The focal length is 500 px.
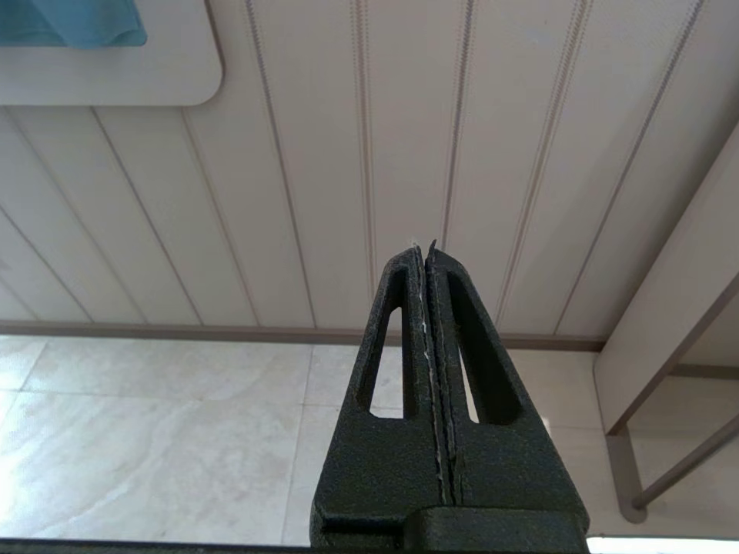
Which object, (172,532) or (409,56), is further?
(172,532)

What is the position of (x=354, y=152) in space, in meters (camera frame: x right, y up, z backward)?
(-0.021, 0.169, -0.672)

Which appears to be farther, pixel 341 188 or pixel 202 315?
pixel 202 315

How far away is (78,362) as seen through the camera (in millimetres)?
1019

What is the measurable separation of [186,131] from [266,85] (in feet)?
0.449

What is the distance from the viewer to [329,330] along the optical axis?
3.310 feet

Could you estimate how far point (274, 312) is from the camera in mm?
968

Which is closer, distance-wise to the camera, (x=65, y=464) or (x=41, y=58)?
(x=41, y=58)

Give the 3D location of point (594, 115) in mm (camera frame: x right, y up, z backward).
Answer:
(281, 202, -611)

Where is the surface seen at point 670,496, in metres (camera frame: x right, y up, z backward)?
(0.531, -0.388, -0.843)

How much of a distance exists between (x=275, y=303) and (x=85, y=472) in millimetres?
456

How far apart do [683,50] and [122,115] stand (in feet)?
2.239

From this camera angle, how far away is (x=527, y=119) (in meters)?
0.621

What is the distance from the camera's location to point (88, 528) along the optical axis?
0.830 metres

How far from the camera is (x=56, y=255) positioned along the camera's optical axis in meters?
0.866

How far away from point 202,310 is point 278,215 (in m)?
0.321

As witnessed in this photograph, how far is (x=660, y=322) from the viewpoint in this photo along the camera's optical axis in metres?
0.723

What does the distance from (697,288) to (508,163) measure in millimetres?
296

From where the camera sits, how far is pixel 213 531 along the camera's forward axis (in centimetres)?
80.8

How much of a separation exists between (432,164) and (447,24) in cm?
18.7

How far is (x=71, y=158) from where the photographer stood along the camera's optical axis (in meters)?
0.700
